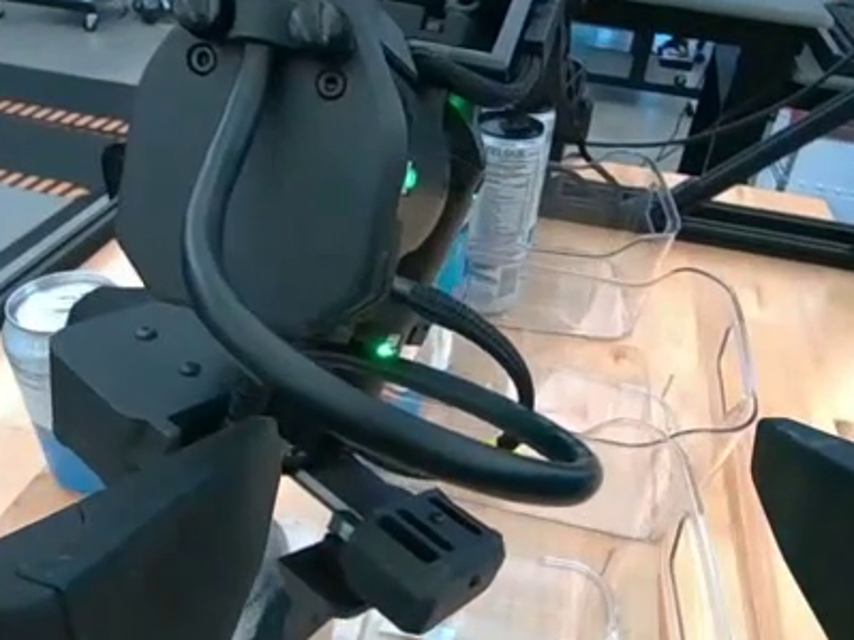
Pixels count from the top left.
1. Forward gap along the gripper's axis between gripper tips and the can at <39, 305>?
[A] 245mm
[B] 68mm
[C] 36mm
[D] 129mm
[A] 245mm
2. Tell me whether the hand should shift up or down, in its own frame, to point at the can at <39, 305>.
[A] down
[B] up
[A] down
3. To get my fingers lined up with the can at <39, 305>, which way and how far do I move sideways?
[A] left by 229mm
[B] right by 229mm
[A] left by 229mm
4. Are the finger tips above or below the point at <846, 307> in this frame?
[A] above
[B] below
[B] below
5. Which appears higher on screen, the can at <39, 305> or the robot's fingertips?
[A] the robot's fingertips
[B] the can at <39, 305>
[B] the can at <39, 305>
